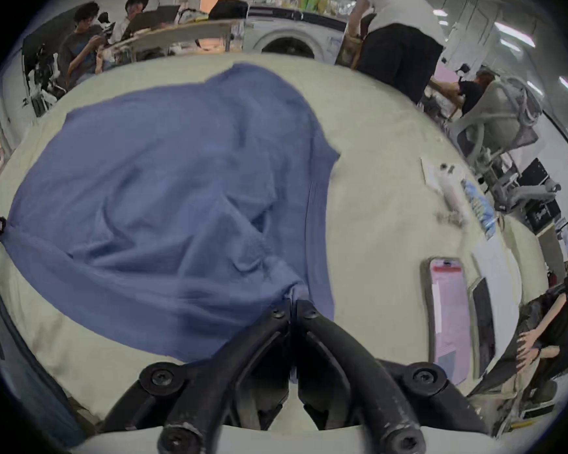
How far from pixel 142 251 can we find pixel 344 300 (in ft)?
0.53

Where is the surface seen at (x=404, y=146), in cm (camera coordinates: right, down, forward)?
(22.8, -15.2, 28.2)

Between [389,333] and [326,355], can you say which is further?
[389,333]

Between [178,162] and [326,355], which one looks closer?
[326,355]

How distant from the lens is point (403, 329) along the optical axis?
0.424ft

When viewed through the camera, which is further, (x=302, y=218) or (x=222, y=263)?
(x=302, y=218)

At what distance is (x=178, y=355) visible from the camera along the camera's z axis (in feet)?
0.31

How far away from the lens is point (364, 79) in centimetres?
57.1

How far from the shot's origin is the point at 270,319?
0.280 ft

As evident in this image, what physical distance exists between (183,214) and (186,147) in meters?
0.09

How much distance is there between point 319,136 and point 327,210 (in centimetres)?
10.9

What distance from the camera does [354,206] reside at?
0.19 meters

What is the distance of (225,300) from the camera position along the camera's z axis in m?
0.11

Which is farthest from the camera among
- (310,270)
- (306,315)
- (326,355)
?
(310,270)

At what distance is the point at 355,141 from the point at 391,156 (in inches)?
2.64

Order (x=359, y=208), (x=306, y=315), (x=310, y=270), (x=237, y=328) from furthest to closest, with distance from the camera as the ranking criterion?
(x=359, y=208), (x=310, y=270), (x=237, y=328), (x=306, y=315)

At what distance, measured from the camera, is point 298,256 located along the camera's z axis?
13.8 cm

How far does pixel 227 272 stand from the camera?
0.403ft

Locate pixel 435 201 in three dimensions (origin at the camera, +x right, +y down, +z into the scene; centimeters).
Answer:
(23.4, -3.9, 22.2)

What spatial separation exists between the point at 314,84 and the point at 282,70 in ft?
0.42

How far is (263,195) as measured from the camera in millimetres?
162

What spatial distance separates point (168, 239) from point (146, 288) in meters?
0.04

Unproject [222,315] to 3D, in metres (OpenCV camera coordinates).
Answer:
(-0.041, 0.058, 0.110)
